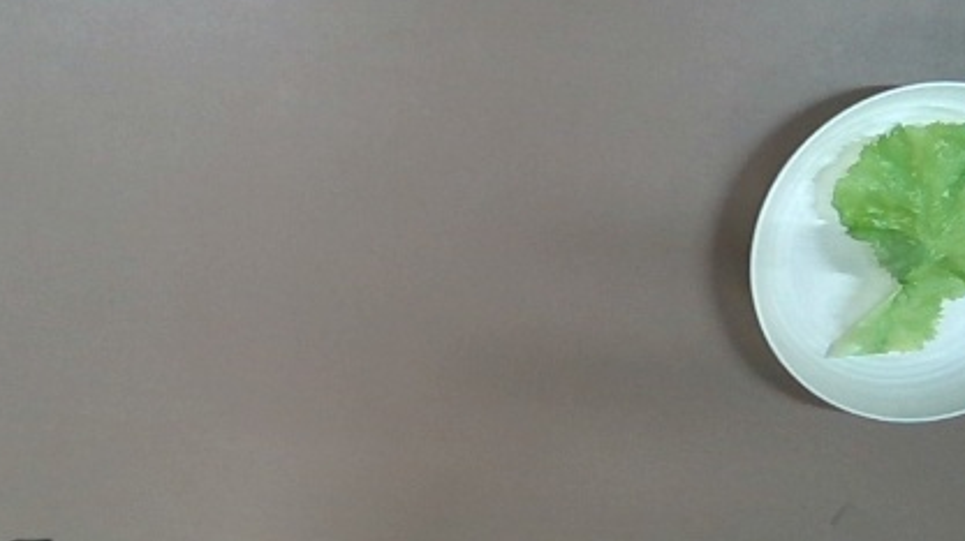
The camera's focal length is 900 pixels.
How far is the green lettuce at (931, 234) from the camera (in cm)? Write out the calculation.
Real size ~ 14.6 cm
Opposite edges: (928, 341), (935, 124)
Size in the image = sqrt((935 - 928)**2 + (341 - 124)**2) = 217 px
Depth = focal length * real size / size in the image = 900 * 14.6 / 217 = 60.6 cm
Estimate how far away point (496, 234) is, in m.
0.615
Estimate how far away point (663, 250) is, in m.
0.613
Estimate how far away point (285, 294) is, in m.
0.630
